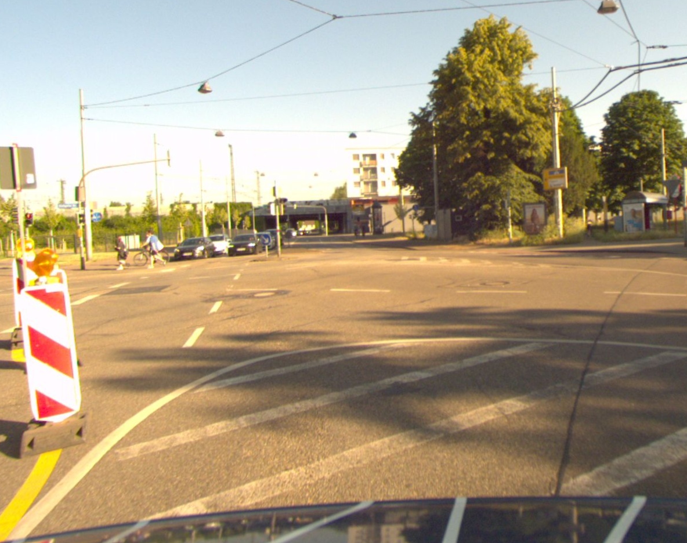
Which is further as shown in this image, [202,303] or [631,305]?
[202,303]

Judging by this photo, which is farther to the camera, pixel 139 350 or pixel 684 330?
pixel 139 350

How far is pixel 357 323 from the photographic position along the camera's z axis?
358 inches

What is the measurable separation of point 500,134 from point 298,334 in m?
28.4

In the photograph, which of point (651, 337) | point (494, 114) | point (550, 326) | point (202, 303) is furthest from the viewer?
point (494, 114)

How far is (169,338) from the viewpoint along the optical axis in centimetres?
944

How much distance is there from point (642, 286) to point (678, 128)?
144ft

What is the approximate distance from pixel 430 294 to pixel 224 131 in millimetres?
28801

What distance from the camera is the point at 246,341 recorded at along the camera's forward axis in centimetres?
857

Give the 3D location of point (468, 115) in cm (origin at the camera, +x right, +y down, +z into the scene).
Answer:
(877, -1079, 3501)

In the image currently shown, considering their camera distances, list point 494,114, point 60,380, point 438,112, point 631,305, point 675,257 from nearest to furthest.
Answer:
point 60,380 → point 631,305 → point 675,257 → point 438,112 → point 494,114

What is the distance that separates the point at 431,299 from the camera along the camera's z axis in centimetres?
1092

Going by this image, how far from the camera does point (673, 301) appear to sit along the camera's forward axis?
28.5 ft

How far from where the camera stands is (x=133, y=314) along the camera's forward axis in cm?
1248

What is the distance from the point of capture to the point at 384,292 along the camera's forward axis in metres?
12.4

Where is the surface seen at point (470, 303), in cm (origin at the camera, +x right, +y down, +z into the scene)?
(255, 62, 1008)

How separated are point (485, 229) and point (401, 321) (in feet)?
93.3

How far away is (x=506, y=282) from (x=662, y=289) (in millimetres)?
3696

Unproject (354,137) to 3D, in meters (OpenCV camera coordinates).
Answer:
(1.14, -9.63, 38.07)

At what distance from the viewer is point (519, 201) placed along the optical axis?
1373 inches

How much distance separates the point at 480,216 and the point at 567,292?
26.1m

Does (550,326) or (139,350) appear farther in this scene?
(139,350)

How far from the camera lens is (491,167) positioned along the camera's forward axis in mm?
36331
